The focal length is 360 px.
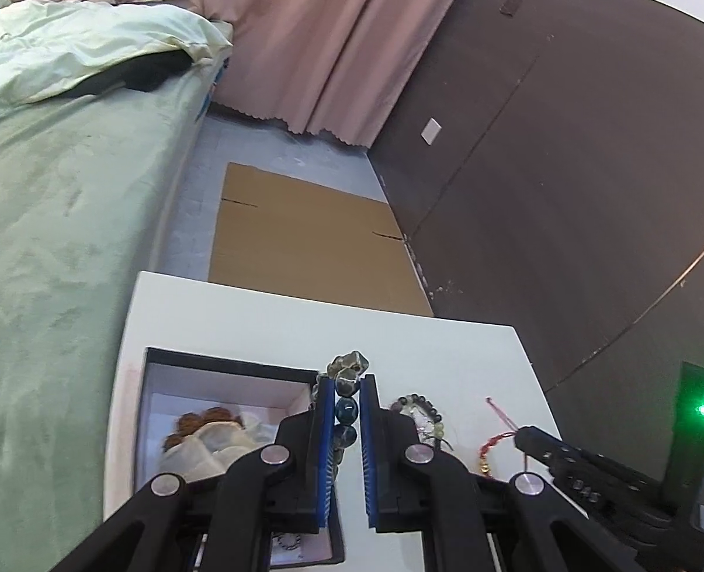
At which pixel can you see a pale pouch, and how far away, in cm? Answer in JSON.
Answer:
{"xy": [207, 447], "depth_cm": 18.1}

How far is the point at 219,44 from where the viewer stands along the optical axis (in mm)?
601

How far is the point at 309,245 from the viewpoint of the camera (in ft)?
3.666

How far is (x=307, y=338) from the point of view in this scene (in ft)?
0.998

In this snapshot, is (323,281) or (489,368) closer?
(489,368)

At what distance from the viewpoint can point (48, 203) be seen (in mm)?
261

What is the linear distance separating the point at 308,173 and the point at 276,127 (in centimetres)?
39.4

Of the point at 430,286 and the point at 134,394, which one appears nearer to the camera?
the point at 134,394

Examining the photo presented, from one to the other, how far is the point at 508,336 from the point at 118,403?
435 mm

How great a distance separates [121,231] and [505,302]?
87.6cm

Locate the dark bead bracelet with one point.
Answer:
(345, 407)

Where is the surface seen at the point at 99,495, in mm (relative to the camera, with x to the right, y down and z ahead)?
(-157, 129, 154)

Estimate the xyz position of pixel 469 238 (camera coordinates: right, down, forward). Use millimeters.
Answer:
(359, -145, 1056)

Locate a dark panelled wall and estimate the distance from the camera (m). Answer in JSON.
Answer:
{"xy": [609, 184], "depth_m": 0.641}

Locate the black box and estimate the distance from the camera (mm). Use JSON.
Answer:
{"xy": [229, 369], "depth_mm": 198}

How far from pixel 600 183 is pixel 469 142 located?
20.96 inches

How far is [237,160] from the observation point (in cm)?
127.5

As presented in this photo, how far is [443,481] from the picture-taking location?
2.63 inches

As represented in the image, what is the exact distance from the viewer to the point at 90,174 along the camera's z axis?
316 millimetres

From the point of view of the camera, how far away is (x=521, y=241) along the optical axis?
0.873 metres

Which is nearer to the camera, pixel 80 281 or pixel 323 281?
pixel 80 281
